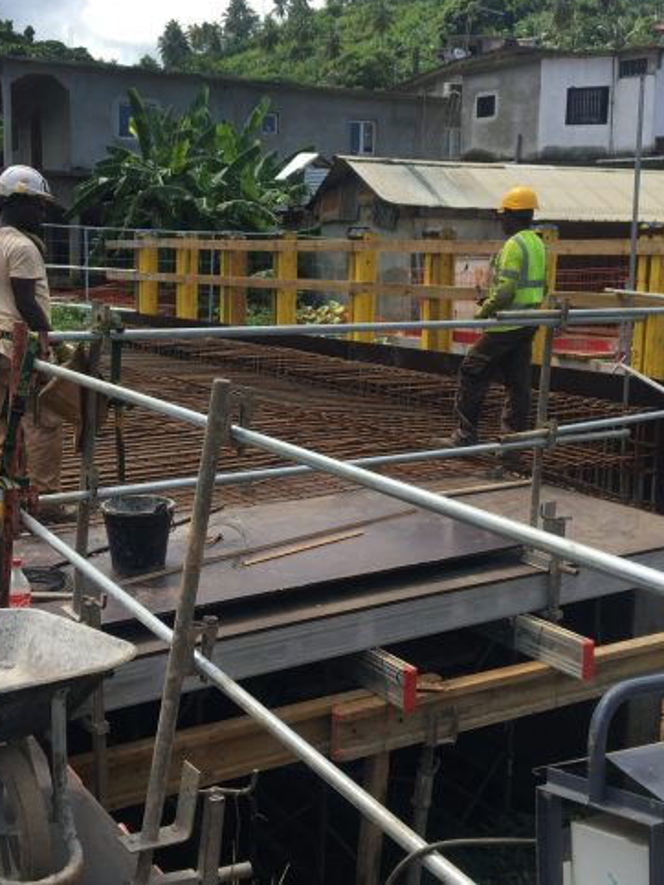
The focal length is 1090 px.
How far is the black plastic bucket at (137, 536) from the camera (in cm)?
444.1
